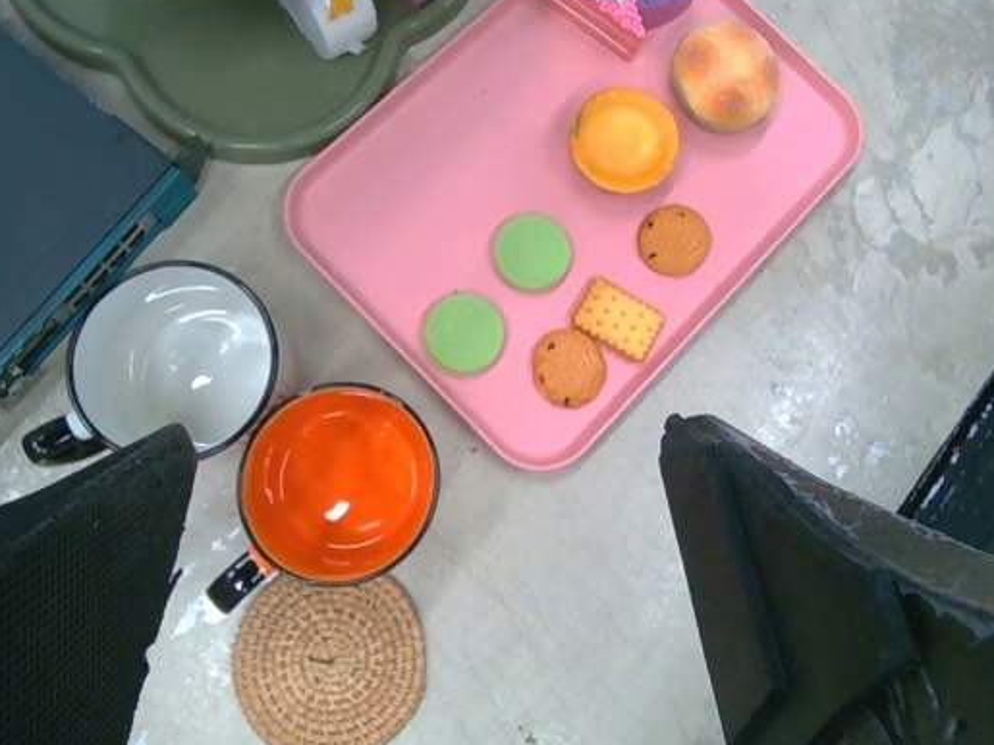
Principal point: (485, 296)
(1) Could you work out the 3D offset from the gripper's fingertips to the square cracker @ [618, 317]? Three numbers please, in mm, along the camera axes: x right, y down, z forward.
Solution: (83, -13, 320)
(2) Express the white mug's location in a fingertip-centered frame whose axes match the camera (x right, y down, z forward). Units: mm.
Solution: (-130, 4, 220)
